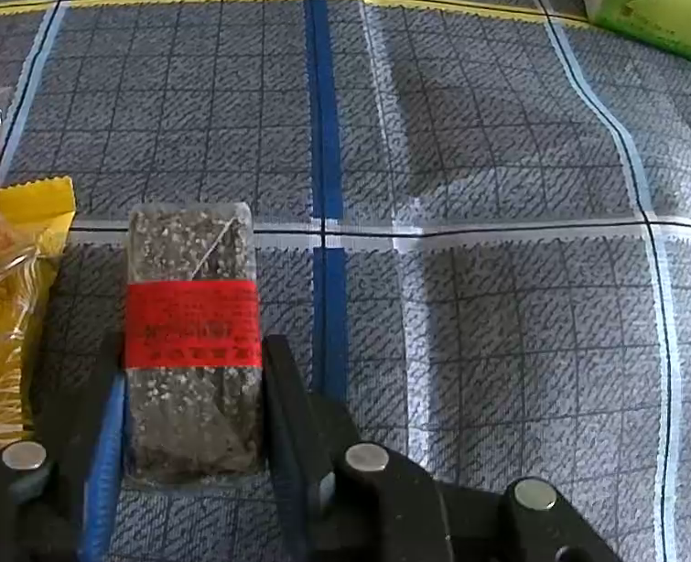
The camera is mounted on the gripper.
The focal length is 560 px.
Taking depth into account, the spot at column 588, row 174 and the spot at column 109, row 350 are 148 millimetres apart.
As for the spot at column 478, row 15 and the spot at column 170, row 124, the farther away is the spot at column 478, row 15.
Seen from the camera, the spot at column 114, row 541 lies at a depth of 116 millimetres.
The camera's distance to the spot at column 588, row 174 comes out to 168 millimetres.
